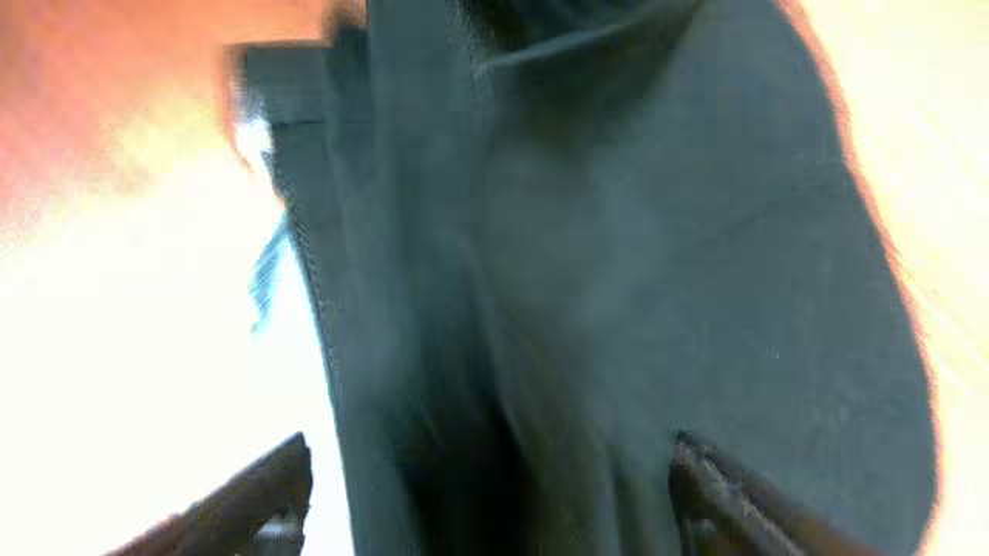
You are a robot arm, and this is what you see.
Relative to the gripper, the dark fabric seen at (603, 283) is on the right.
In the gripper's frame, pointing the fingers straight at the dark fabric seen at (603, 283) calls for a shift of 6 centimetres to the right and 5 centimetres down.
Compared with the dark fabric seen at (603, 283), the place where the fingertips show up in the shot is lower.
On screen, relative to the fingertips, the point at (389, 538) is lower.
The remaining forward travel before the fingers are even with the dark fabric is 17 centimetres.
